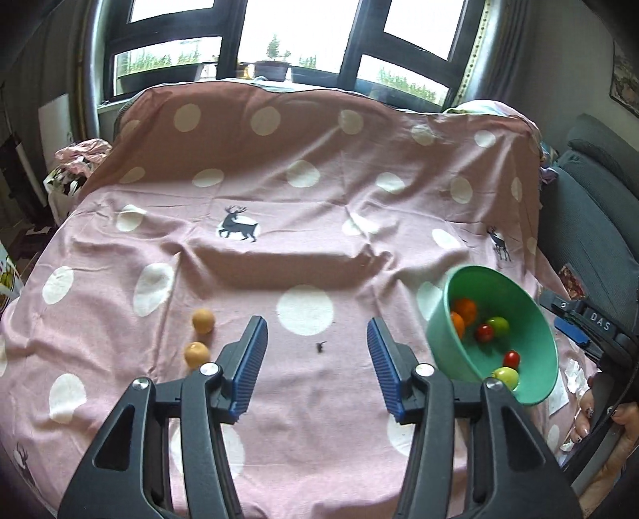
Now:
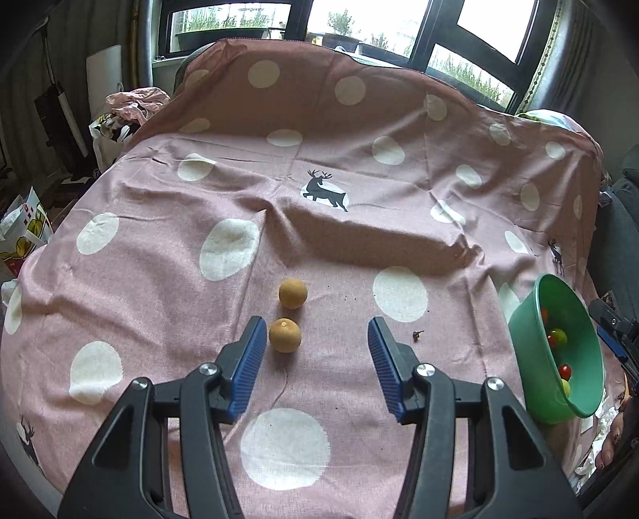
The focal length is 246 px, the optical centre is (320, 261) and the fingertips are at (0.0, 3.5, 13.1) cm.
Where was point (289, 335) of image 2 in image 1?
[196, 354]
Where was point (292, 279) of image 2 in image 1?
[203, 308]
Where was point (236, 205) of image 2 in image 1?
[160, 250]
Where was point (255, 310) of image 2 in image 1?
[175, 336]
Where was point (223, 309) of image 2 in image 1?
[147, 338]
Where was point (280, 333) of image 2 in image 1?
[189, 354]
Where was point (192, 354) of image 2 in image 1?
[130, 375]
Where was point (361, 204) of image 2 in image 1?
[271, 232]
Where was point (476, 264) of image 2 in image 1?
[384, 270]
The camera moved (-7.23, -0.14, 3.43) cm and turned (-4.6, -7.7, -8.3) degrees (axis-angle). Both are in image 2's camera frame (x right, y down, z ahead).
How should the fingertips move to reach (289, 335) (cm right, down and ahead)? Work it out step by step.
Match in image 1: (196, 354)
Lens distortion: too large to triangulate
Depth by eye ≈ 17.9 cm
Right of the camera ≈ -2.4 cm
Down from the camera ≈ 5.6 cm
From the fingertips = (right, down, depth) − fingertips = (-2.4, 5.6, 17.9) − (0.0, 3.5, 13.1) = (-2.4, 2.1, 4.8) cm
Would the fingertips close on that exact spot? no
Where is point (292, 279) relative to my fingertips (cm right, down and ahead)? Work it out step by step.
Match in image 1: (203, 308)
Lens distortion: too large to triangulate
Depth by eye ≈ 21.6 cm
Right of the camera = (x − centre x) × depth ÷ focal length = (292 − 320) × 21.6 ÷ 246 = -2.5 cm
Down from the camera = (y − centre y) × depth ÷ focal length = (279 − 261) × 21.6 ÷ 246 = 1.6 cm
From the fingertips = (right, down, depth) − fingertips = (-2.5, 1.6, 21.6) − (0.0, 3.5, 13.1) = (-2.5, -1.9, 8.5) cm
Would the fingertips close on that exact spot? no
